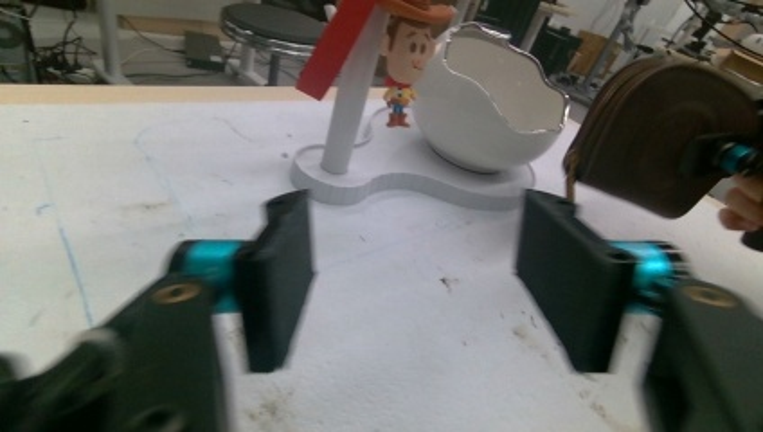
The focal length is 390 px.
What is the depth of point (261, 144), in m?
0.305
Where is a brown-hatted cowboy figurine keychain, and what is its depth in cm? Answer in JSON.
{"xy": [409, 40], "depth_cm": 20.5}
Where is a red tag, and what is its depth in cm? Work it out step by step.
Location: (346, 26)
Edge pixels: (320, 36), (347, 51)
Apparent span = sqrt((347 - 320)^2 + (51 - 36)^2) = 31 px
Physical span ≈ 1.6 cm
Distance = focal length * physical span / apparent span = 390 * 1.6 / 31 = 20.1 cm
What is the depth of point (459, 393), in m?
0.183
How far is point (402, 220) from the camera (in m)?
0.280
